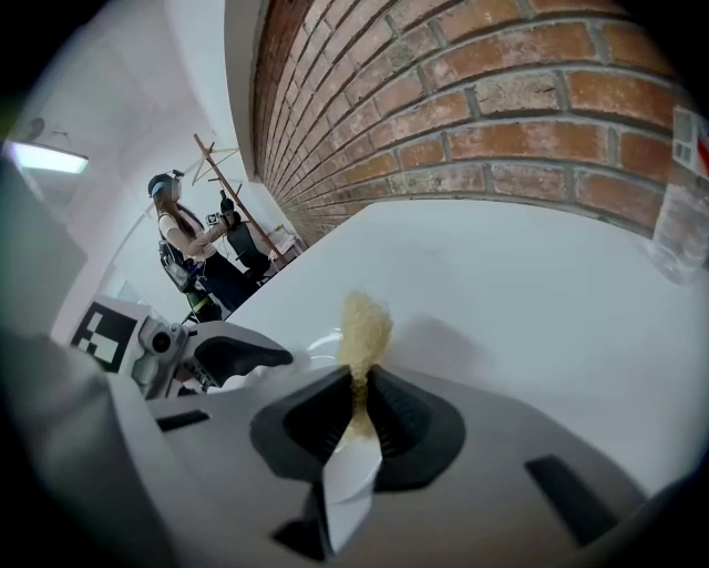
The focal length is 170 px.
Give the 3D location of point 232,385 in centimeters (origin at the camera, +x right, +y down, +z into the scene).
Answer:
(-17.8, 14.2, 17.6)

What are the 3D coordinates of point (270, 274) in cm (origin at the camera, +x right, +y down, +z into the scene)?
(-130.1, -12.7, 224.8)

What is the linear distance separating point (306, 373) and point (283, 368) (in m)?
0.038

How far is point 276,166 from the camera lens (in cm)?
99.7

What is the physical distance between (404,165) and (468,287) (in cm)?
31.0

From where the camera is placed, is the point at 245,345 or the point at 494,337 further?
the point at 245,345

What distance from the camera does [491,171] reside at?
190mm

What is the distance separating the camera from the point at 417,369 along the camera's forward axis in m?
0.114

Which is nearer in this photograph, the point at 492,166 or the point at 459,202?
the point at 492,166

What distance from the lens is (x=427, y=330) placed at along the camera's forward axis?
13.4 centimetres

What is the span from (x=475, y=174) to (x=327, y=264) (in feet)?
1.011

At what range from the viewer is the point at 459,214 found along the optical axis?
0.237 meters

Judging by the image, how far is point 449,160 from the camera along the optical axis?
9.17 inches

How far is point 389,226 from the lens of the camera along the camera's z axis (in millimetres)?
315

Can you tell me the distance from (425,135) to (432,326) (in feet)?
1.042

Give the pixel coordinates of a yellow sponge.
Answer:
(363, 327)

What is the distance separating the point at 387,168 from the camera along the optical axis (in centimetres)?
35.4

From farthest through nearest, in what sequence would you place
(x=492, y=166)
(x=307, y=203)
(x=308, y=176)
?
(x=307, y=203) > (x=308, y=176) > (x=492, y=166)
